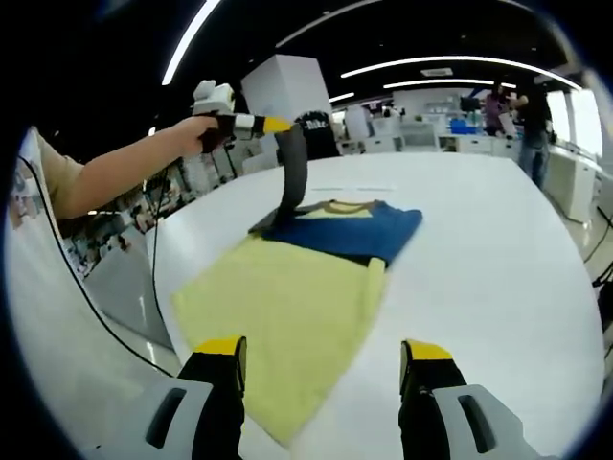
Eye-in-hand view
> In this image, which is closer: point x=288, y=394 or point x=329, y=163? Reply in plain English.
Closer: point x=288, y=394
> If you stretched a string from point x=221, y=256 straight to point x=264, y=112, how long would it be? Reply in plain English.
Straight line: 141.2 inches.
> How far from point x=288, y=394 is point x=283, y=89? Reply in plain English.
approx 140.9 inches
